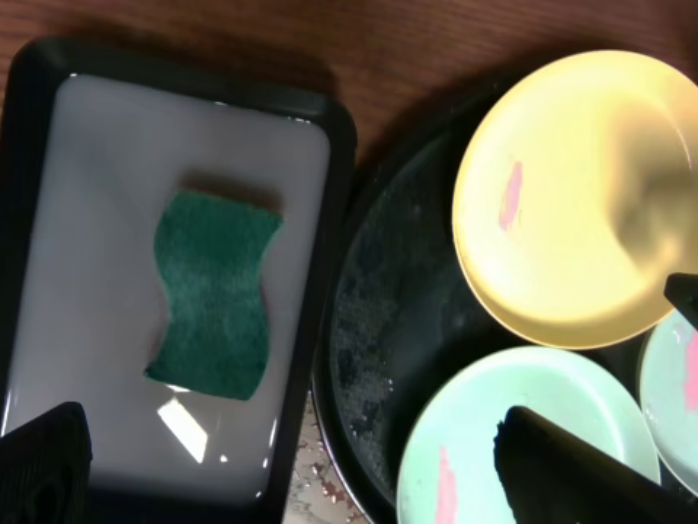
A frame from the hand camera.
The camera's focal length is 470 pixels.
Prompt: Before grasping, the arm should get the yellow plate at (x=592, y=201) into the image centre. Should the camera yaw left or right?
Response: right

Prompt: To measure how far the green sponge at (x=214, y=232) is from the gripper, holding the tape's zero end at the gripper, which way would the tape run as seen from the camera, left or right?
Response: left

